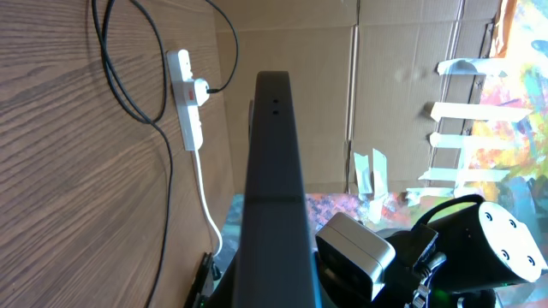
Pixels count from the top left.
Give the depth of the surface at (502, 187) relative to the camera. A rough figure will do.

Looks like 105 centimeters.

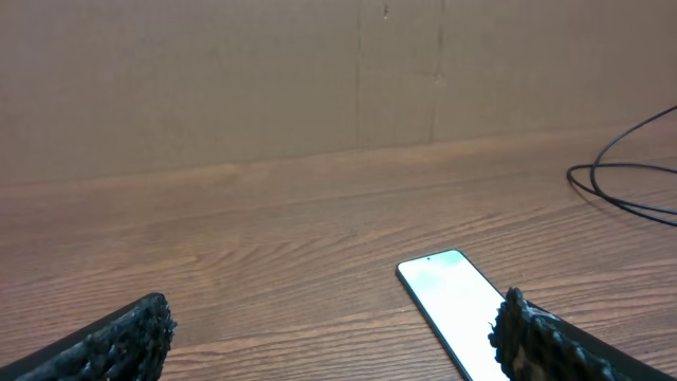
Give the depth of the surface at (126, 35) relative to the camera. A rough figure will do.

Looks like 50 centimeters.

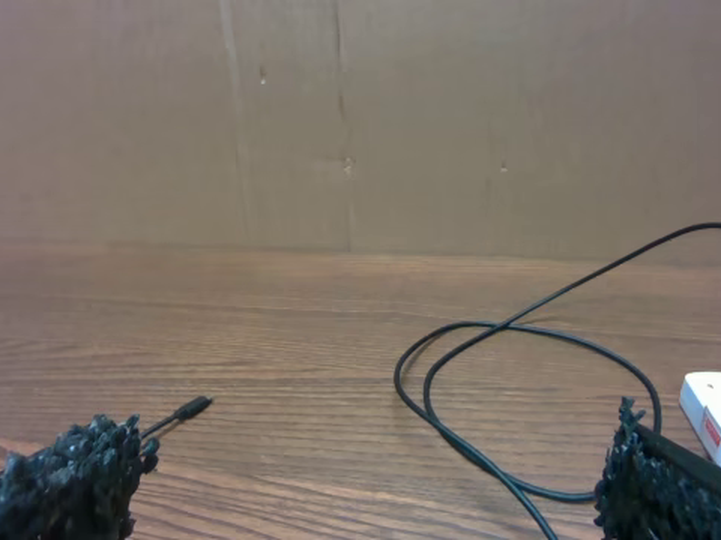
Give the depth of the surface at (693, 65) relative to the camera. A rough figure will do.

Looks like 49 centimeters.

